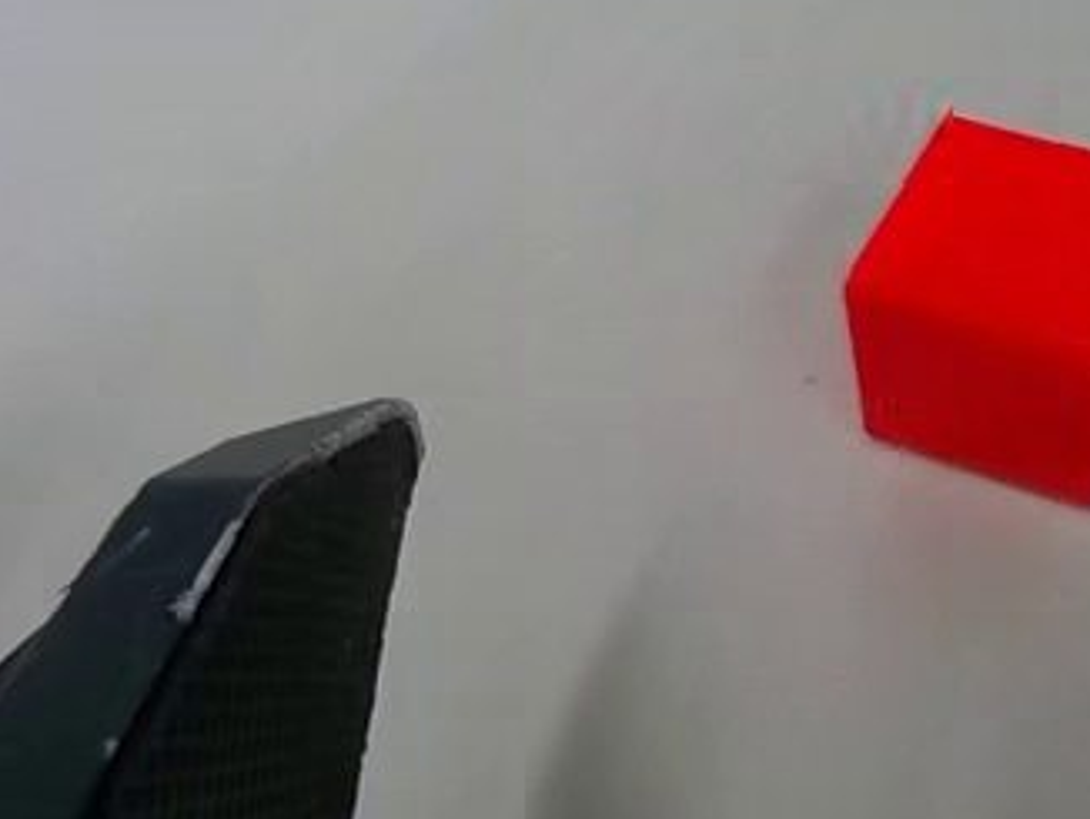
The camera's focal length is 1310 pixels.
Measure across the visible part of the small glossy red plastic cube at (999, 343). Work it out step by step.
Actual size ≈ 3.7 cm
Endpoints: (962, 469), (1060, 142)
Size in pixels = √((1060 - 962)² + (469 - 142)²) = 341 px
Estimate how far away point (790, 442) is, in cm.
15.4
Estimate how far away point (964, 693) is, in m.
0.130
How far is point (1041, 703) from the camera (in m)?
0.127
